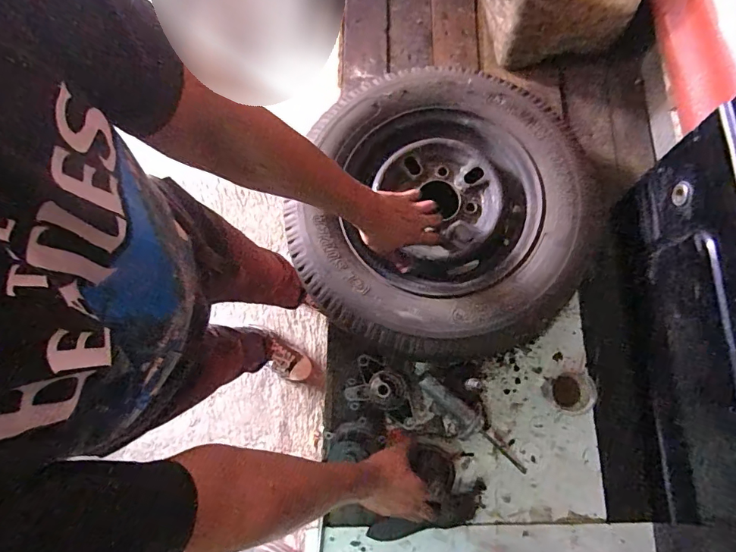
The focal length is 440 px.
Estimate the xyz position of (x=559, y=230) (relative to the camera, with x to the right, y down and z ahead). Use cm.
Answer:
(30.2, -7.2, 69.5)

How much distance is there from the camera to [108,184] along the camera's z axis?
300 mm

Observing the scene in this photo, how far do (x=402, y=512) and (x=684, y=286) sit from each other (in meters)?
0.511

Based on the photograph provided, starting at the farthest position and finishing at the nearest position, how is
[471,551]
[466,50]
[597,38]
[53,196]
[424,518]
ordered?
[466,50] → [597,38] → [471,551] → [424,518] → [53,196]

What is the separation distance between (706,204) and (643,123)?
1.181 feet

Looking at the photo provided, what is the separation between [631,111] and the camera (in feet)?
2.831

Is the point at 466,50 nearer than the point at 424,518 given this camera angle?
No

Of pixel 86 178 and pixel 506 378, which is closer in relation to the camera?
pixel 86 178

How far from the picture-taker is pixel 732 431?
1.989 feet

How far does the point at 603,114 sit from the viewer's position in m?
0.880

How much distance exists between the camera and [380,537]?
723 mm

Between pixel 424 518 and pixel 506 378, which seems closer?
pixel 424 518

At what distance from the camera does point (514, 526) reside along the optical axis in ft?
2.353

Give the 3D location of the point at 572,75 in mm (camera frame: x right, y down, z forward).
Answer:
(424, -416, 915)

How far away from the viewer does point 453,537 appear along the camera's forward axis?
71.5 centimetres

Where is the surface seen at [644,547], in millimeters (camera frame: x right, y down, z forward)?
(442, 433, 705)

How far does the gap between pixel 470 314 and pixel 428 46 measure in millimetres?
602

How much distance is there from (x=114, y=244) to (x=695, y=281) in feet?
2.259

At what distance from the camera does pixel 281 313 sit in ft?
4.818

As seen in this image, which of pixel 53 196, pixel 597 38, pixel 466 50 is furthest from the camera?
pixel 466 50

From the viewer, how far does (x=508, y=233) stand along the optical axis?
723 mm

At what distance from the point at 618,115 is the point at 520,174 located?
320 mm

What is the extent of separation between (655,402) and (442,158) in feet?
1.702
